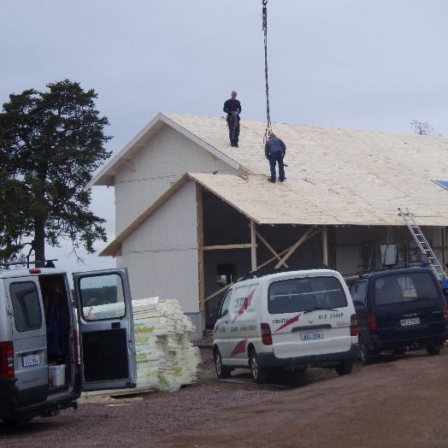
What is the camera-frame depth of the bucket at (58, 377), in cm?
1229.7
